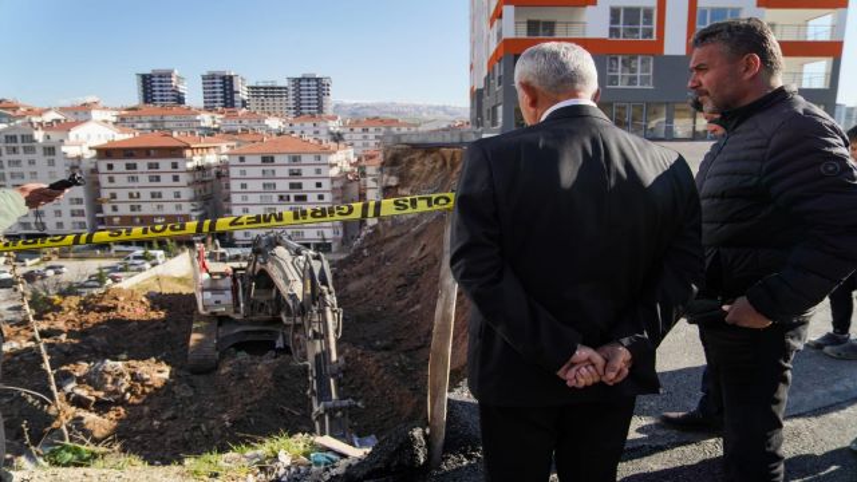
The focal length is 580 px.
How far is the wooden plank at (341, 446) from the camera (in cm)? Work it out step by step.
Edges: (312, 437), (366, 454)
True size ~ 36.8 cm
Size in the image = sqrt((366 - 312)**2 + (454 - 437)**2) = 57 px
Depth = focal length * true size / size in the image = 580 * 36.8 / 57 = 374.5 cm
